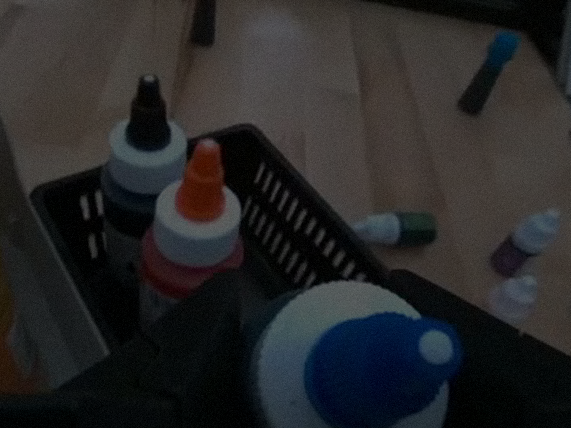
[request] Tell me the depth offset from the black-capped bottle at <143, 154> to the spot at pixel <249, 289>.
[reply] 8.3 cm
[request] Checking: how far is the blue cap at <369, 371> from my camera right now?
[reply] 6.2 cm
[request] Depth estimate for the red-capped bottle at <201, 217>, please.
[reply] 15.9 cm
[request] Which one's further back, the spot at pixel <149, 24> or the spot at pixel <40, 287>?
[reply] the spot at pixel <149, 24>
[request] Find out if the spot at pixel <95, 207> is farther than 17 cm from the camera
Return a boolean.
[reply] true
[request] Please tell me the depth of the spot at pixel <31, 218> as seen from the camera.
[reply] 20.6 cm
